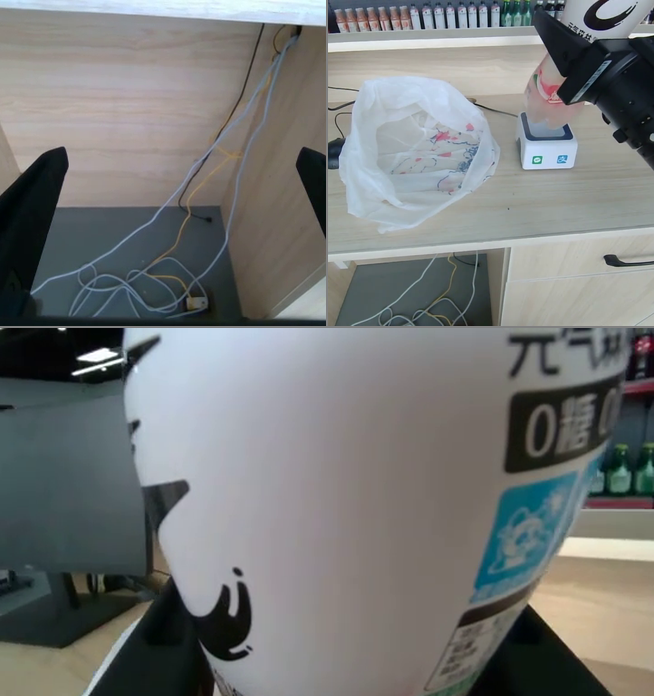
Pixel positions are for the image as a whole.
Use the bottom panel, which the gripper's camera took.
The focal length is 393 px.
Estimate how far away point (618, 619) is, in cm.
41.8
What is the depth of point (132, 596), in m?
0.745
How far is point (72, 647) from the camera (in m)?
0.592
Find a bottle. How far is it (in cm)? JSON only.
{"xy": [373, 518], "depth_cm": 4.9}
